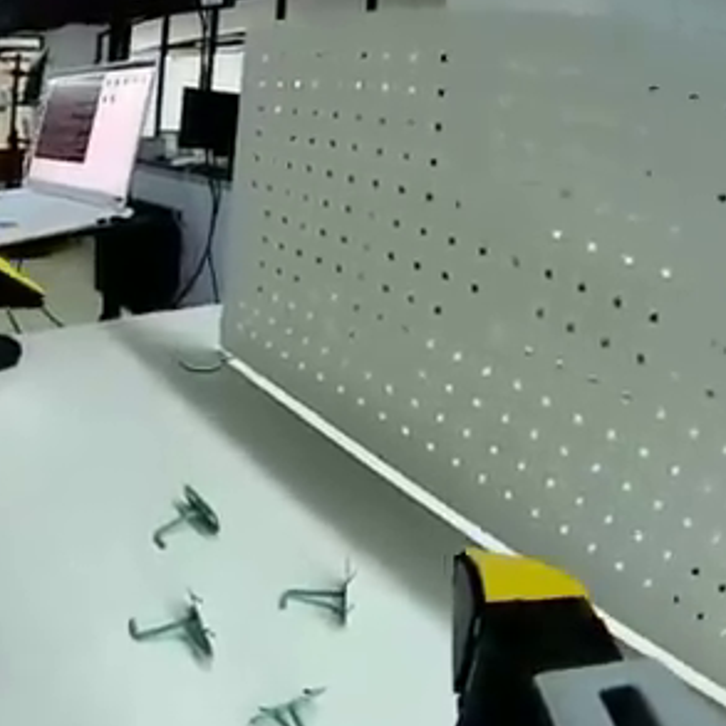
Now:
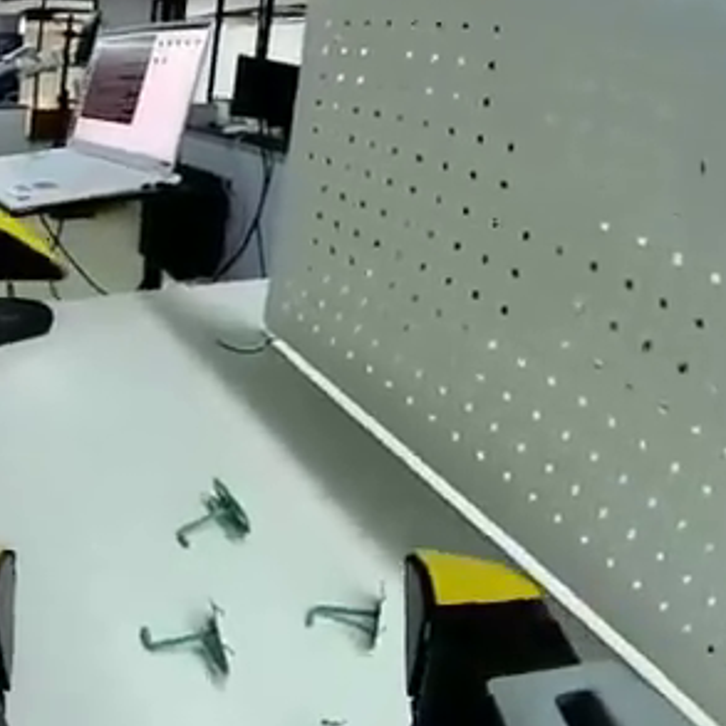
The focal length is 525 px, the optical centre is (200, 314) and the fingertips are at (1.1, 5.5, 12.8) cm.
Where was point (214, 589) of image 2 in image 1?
[192, 581]
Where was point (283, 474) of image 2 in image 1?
[249, 478]
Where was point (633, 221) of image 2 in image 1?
[583, 228]
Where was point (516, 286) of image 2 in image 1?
[464, 294]
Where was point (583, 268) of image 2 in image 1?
[536, 276]
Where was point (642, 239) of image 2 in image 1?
[593, 244]
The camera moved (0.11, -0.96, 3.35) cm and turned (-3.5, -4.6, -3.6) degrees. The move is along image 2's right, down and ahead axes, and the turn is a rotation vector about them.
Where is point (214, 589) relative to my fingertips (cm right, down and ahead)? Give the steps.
In image 1: (192, 581)
Lens distortion: large, but it has little effect on this depth
With the camera's turn undone = (192, 581) rotated by (3.5, 4.6, 3.6) degrees = (218, 542)
Shift in y = 542 - 589 = -47 px
Pixels from centre = 542 - 314 = 228 px
Depth = (focal length · move down - pixels from centre · move ahead) / shift = (525 · (-0.96) - 228 · 3.35) / (-47) = (-504 - 763.8) / (-47) = -1267.8 / (-47) = 27.0 cm
Right of the camera ≈ 0.8 cm
Down from the camera ≈ 15.7 cm
Offset = (right, down, depth) - fingertips = (0.8, 15.7, 27.0) - (1.1, 5.5, 12.8) = (-0.3, 10.2, 14.2) cm
Would closing now pinch that exact spot? no
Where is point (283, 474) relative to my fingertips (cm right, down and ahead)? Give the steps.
In image 1: (249, 478)
Lens distortion: small
With the camera's turn undone = (249, 478) rotated by (3.5, 4.6, 3.6) degrees = (281, 449)
Shift in y = 449 - 474 = -25 px
Pixels from centre = 449 - 314 = 135 px
Depth = (focal length · move down - pixels from centre · move ahead) / shift = (525 · (-0.96) - 135 · 3.35) / (-25) = (-504 - 452.25) / (-25) = -956.25 / (-25) = 38.2 cm
Right of the camera ≈ 6.3 cm
Down from the camera ≈ 12.2 cm
Offset = (right, down, depth) - fingertips = (6.3, 12.2, 38.2) - (1.1, 5.5, 12.8) = (5.2, 6.7, 25.4) cm
Would closing now pinch that exact spot? no
